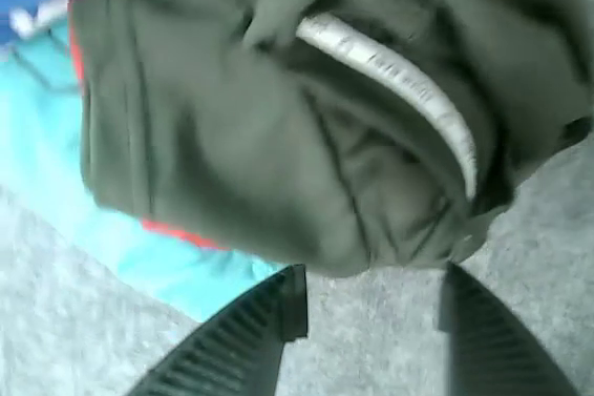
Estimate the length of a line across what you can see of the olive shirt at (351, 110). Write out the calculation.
True size ~ 17.0 cm
Endpoints: (83, 110), (592, 110)
Apparent size = 592 - 83 = 509 px
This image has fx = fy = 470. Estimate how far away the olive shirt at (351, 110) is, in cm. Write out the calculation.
Depth = focal length * true size / apparent size = 470 * 17.0 / 509 = 15.7 cm
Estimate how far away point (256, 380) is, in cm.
9.0
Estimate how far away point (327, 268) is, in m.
0.19
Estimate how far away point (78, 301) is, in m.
0.27
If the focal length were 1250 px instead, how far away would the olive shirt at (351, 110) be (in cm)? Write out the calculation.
Depth = focal length * true size / apparent size = 1250 * 17.0 / 509 = 41.7 cm
